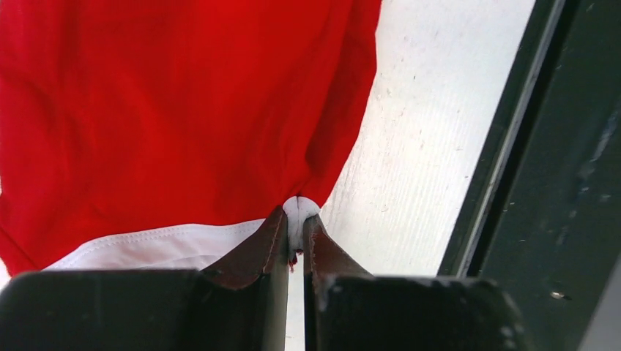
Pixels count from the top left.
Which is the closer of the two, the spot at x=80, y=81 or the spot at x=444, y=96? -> spot at x=80, y=81
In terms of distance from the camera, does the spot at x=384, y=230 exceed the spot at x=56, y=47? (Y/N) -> Y
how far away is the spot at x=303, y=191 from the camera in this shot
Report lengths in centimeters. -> 17.8
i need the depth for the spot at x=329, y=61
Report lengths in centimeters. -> 17.2
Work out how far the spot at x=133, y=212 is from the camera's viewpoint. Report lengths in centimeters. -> 18.1
